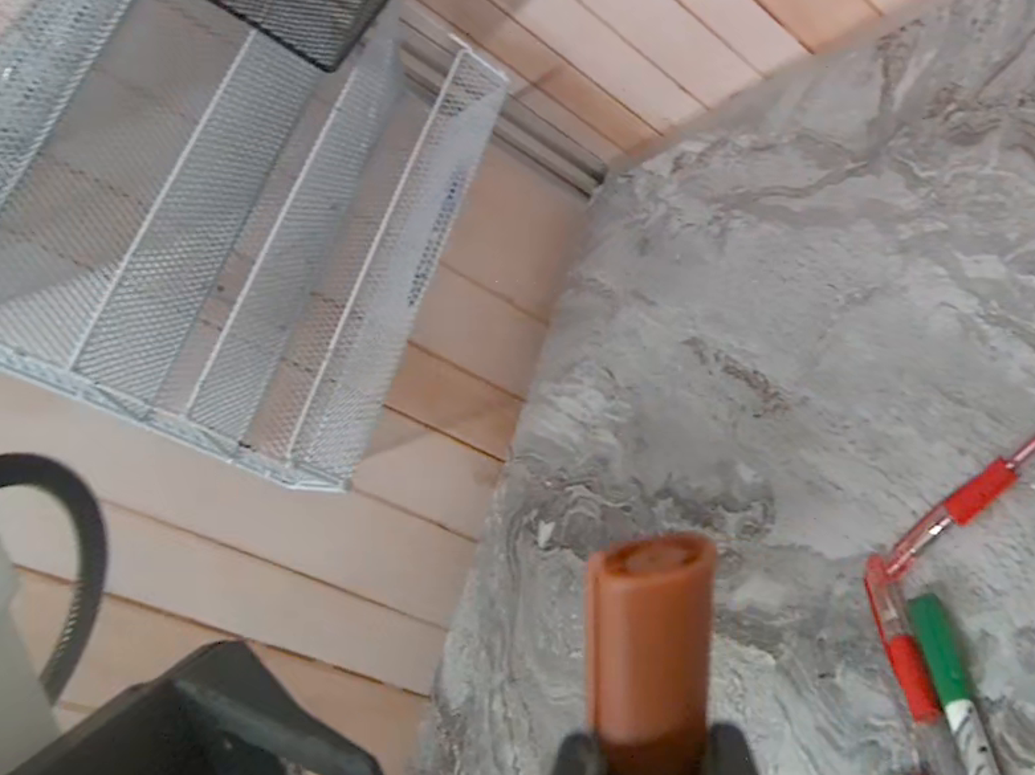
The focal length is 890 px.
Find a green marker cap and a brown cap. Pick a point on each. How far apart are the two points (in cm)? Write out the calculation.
Green marker cap: at (930, 620), depth ≈ 34.1 cm
Brown cap: at (647, 608), depth ≈ 8.1 cm
Difference in the image plane ≈ 14.7 cm
Depth difference = 34.1 - 8.1 = 26.0 cm
Straight-line distance = sqrt(difference in the image plane^2 + depth difference^2) = sqrt(14.7^2 + 26.0^2) = 29.9 cm
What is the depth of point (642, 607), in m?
0.082
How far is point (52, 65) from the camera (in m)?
0.553
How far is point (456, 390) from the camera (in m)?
0.780
